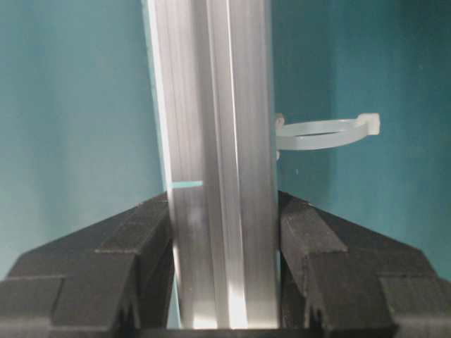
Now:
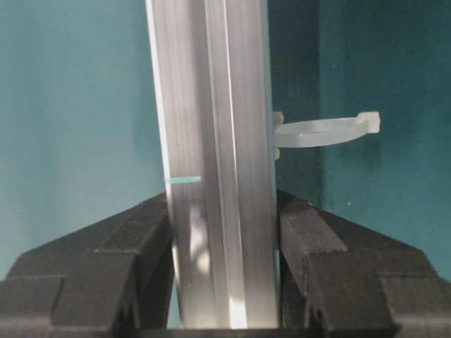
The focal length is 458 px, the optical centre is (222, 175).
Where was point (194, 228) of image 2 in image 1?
moved
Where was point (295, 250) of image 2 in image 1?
on the gripper
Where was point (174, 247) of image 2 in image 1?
moved
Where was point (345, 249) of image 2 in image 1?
on the gripper
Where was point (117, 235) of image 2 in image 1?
on the gripper
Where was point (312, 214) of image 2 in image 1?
on the gripper
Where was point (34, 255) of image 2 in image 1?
on the gripper
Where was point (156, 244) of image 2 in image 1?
on the gripper
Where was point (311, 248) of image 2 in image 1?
on the gripper
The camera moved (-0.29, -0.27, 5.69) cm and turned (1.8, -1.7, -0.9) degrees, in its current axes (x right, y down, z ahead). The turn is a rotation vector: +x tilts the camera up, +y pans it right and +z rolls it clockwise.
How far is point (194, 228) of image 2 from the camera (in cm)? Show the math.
Same point in image 1: it moved, so can't triangulate
Depth by eye: about 12.4 cm
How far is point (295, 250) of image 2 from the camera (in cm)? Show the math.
Same point in image 1: it moves with the camera, so can't triangulate
Depth by eye: about 10.4 cm
